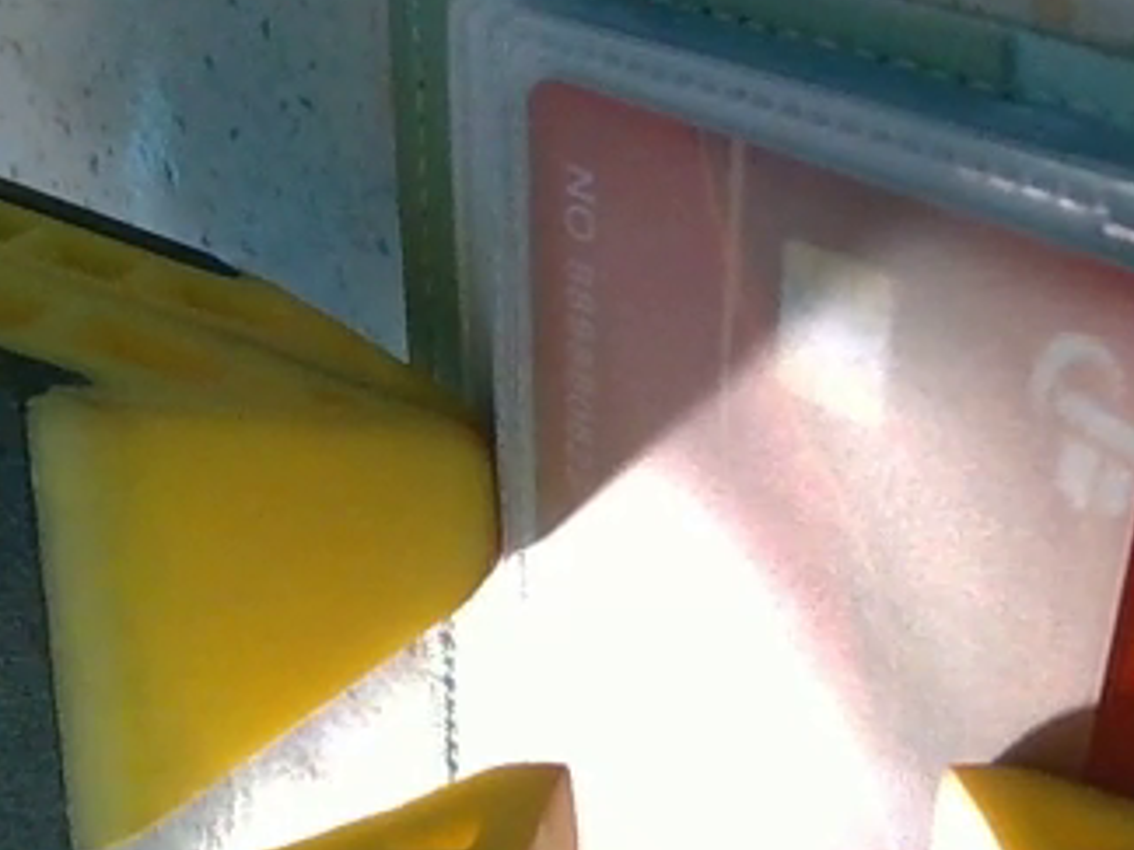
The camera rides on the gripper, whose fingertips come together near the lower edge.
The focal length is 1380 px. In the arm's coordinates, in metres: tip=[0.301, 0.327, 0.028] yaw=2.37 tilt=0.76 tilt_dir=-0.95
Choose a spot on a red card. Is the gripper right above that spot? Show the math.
Red card: at (845, 484)
Spot straight below the gripper: (858, 760)
Gap right in the image ≈ -0.001 m
Gap up in the image ≈ 0.023 m
Image right, in the arm's axes = (cos(yaw), sin(yaw)) = (cos(2.37), sin(2.37)) = (-0.717, 0.697)
Image up, in the arm's axes = (-sin(yaw), cos(yaw)) = (-0.697, -0.717)
Move = gap right × image right + gap up × image up = -0.001 × (-0.717, 0.697) + 0.023 × (-0.697, -0.717) = (-0.015, -0.017) m
Goal = tip + move = (0.301, 0.327) + (-0.015, -0.017) = (0.286, 0.310) m
Distance to move = √((-0.015)² + (-0.017)²) = 0.023 m
Lined up (within 0.02 m)? 0.023 ≥ 0.02, so no
